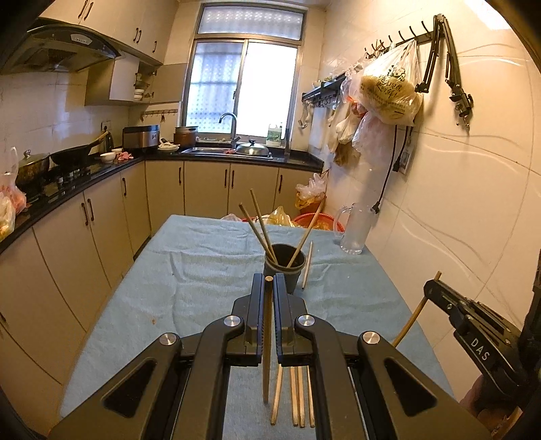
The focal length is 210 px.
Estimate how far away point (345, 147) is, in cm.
109.3
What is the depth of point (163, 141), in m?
1.718
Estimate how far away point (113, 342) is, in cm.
24.3
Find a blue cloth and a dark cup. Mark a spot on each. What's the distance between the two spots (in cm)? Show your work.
Blue cloth: pixel (185, 281), depth ≈ 42.7 cm
Dark cup: pixel (284, 253), depth ≈ 44.1 cm
Gap in the image plane ≈ 23.0 cm
Depth gap = 44.1 - 42.7 = 1.4 cm
Straight-line distance = √(gap in the image plane² + depth gap²) = √(23.0² + 1.4²) = 23.0 cm
